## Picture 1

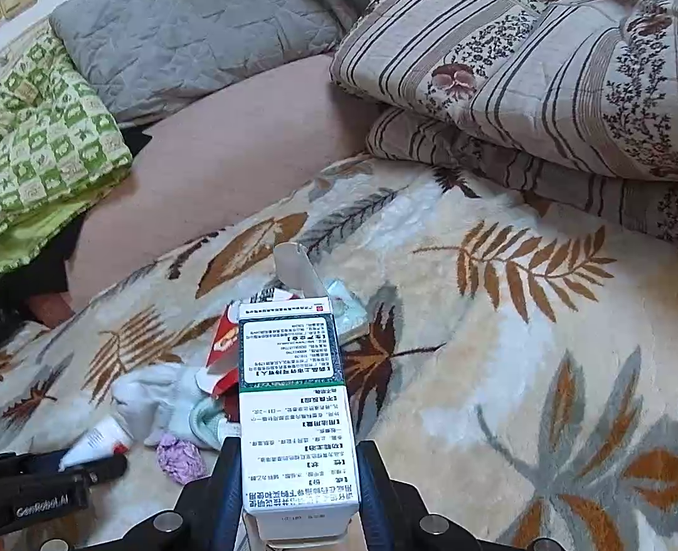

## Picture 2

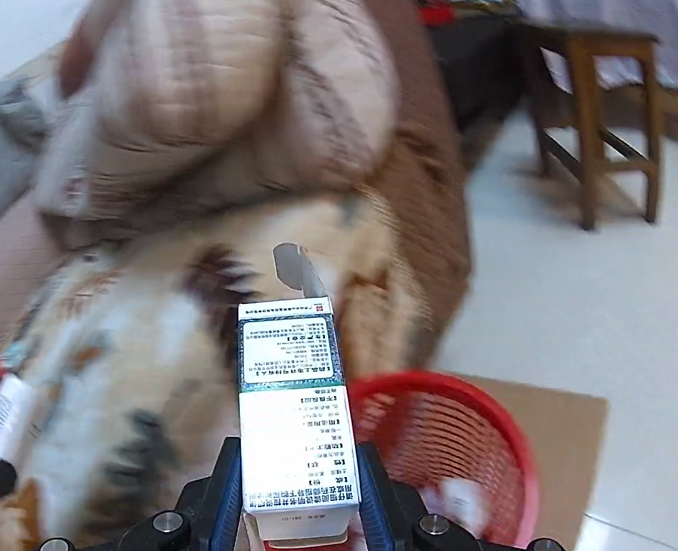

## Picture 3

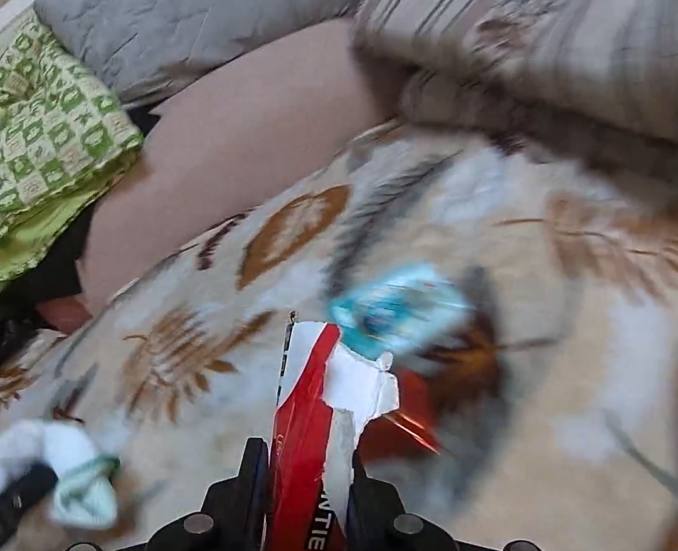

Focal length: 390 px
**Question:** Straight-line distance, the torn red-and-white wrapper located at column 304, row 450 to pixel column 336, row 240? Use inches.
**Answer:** About 10.8 in

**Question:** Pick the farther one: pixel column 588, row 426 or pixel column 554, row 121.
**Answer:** Pixel column 554, row 121

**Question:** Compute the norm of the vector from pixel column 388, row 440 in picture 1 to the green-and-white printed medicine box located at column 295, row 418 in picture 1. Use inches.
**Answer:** About 3.8 in

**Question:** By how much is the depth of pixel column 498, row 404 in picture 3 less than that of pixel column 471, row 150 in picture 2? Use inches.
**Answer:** 44.2 in

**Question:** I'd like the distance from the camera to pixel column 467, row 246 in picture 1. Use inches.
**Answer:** About 12.4 in

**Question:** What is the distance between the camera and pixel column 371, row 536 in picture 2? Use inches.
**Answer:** About 3.5 in

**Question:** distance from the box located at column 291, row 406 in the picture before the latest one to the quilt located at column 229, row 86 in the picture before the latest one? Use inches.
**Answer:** About 9.6 in

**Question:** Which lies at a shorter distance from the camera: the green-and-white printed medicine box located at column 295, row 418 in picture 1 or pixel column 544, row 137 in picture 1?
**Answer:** The green-and-white printed medicine box located at column 295, row 418 in picture 1

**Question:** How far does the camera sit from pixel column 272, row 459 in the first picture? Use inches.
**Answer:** About 3.9 in

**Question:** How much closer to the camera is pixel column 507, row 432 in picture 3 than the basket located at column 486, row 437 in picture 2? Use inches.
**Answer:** 4.0 in

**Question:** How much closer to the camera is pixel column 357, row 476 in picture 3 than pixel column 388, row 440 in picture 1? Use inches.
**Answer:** 3.9 in

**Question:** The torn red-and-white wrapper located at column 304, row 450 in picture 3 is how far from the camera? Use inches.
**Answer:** About 3.3 in

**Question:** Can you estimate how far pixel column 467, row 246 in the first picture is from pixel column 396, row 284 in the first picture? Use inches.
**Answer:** About 2.9 in

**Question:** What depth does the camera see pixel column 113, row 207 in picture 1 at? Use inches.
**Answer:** About 20.7 in

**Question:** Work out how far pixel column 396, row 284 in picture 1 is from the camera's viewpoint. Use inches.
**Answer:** About 11.9 in

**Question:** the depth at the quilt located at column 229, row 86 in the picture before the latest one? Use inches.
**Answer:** About 10.3 in

